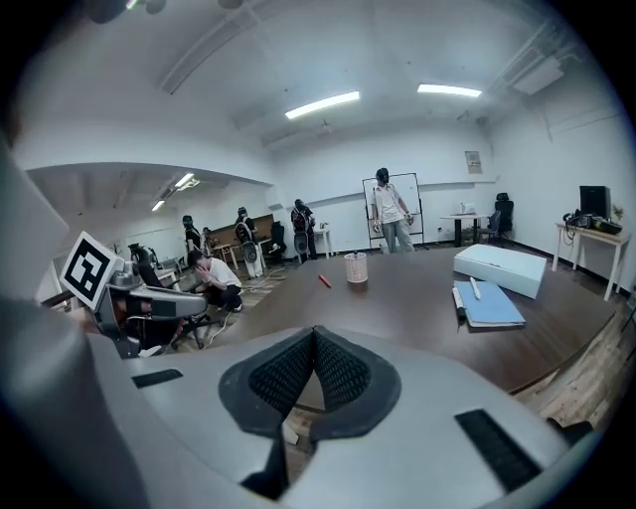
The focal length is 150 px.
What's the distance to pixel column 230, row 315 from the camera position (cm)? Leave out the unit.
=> 180.7
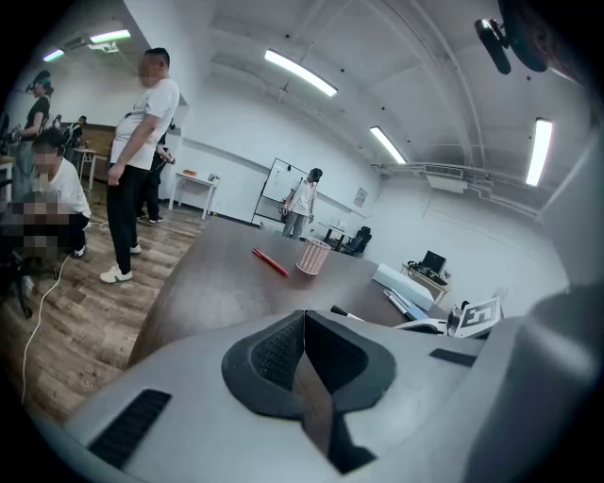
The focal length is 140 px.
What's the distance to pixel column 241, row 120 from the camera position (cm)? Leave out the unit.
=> 238.6
